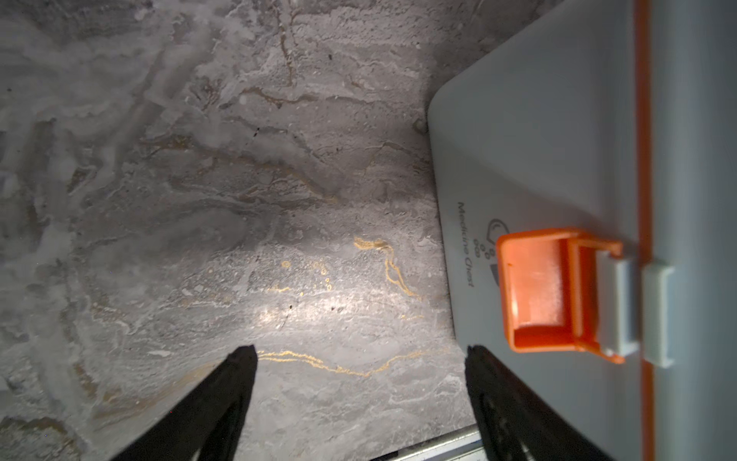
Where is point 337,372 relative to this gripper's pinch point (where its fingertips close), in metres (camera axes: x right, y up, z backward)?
(-0.019, -0.058, -0.098)

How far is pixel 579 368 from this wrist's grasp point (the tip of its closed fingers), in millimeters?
91

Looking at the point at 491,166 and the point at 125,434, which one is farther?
the point at 125,434

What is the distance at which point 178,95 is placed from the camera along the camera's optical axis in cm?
15.0

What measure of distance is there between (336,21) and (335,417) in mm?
266

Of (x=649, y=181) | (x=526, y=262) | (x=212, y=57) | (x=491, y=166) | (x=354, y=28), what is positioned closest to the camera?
(x=649, y=181)

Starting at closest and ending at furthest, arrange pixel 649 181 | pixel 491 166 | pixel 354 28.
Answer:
1. pixel 649 181
2. pixel 491 166
3. pixel 354 28

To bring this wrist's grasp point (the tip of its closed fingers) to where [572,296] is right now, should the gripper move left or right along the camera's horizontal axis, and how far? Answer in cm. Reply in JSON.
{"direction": "right", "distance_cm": 7.5}

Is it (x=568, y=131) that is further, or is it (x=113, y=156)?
(x=113, y=156)

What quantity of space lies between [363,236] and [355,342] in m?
0.076

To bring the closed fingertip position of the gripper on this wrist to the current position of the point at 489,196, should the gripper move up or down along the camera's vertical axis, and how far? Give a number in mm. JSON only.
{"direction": "up", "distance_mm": 61}

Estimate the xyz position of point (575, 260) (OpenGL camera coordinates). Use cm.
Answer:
(7.4, -1.4, -9.0)

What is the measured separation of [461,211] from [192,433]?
0.157m

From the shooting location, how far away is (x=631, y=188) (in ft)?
0.257

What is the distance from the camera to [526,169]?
0.111m

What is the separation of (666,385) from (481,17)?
0.757 feet

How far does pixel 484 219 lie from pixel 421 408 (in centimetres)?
16.7

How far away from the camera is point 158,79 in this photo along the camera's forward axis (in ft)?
0.483

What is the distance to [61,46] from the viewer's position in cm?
13.4

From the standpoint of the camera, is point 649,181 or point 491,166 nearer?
point 649,181

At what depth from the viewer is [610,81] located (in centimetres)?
8.0

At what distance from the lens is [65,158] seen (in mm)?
138

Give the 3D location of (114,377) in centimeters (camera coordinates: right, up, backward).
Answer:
(-14.8, -9.0, -15.4)

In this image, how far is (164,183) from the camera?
153 millimetres

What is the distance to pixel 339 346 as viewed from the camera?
19.2 cm

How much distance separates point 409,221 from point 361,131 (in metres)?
0.072

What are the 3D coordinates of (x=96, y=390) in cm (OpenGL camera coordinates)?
(-15.7, -9.6, -15.2)
